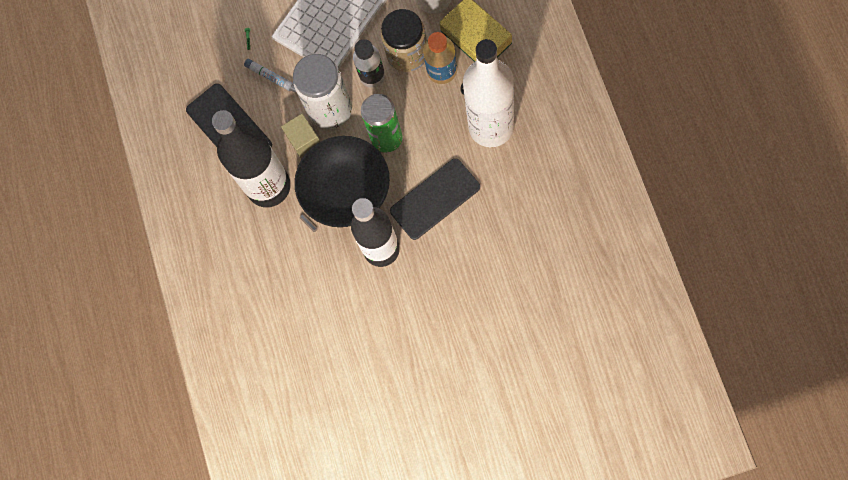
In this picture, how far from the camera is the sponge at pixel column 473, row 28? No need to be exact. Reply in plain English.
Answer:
1.9 m.
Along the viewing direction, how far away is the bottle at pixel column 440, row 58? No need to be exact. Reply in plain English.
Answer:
Close to 1.8 m.
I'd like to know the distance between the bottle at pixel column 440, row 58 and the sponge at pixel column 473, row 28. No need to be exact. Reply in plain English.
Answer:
Straight line: 0.1 m.
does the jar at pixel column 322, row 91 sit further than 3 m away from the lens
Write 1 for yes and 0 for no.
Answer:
0
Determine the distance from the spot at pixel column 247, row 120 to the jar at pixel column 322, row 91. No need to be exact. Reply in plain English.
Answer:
Somewhere around 0.2 m.
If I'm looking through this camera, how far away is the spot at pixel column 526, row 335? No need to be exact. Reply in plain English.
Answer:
The depth is 1.8 m.
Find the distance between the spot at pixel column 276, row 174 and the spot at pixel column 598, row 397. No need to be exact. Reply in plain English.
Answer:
Looks like 0.6 m.
